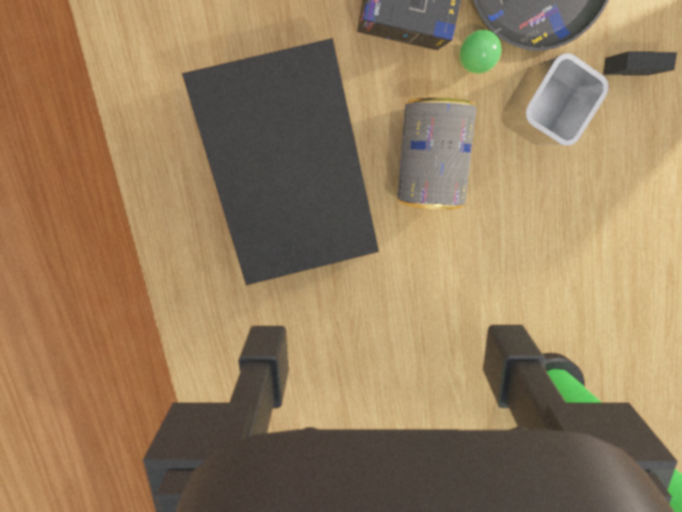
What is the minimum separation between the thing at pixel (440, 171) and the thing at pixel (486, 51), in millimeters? 34 mm
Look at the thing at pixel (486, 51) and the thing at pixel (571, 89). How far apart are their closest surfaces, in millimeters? 41 mm
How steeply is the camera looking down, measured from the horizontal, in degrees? 75 degrees
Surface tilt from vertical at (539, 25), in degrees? 90 degrees
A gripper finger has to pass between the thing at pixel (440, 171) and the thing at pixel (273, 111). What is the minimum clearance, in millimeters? 37 mm
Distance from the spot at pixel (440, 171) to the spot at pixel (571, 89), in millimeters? 204 mm
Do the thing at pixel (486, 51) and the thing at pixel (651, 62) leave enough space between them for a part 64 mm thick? Yes
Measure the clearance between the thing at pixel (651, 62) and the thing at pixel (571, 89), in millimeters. 37 mm
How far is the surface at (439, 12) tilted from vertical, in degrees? 90 degrees
